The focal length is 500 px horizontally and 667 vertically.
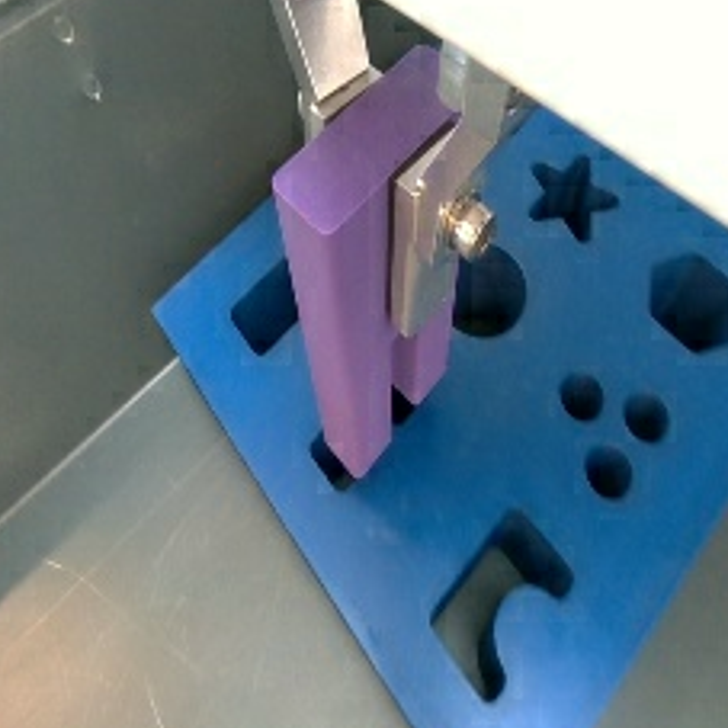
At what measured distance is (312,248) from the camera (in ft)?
0.382

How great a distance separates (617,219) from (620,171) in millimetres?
26

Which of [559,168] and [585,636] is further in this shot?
[559,168]

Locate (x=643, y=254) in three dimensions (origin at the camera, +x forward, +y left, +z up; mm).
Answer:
(243, -136, 40)

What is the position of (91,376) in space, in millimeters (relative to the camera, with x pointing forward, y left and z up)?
(271, 149, -5)

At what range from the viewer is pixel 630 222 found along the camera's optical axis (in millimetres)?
250

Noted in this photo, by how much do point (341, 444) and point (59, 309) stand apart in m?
0.164

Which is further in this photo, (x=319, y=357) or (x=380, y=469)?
(x=380, y=469)

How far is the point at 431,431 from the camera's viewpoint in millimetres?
216

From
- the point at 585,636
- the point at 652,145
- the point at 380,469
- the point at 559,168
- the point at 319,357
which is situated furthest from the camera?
the point at 559,168

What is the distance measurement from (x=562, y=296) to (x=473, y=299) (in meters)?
0.056

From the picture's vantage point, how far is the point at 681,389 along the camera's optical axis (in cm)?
21.5

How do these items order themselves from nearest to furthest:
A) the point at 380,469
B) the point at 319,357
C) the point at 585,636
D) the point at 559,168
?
the point at 319,357
the point at 585,636
the point at 380,469
the point at 559,168

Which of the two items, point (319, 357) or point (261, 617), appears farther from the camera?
point (261, 617)

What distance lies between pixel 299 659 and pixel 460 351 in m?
0.131

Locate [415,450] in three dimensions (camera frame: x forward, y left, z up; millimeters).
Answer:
(213, -22, -28)

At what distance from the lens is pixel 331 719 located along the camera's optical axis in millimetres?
222

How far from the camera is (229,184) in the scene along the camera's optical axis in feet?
0.922

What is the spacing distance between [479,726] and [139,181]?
0.237 m

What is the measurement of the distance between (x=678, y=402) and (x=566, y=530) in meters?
0.068

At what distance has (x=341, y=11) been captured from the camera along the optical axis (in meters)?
0.122

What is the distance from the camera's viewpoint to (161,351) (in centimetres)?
29.2

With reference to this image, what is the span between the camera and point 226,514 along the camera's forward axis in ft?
0.853
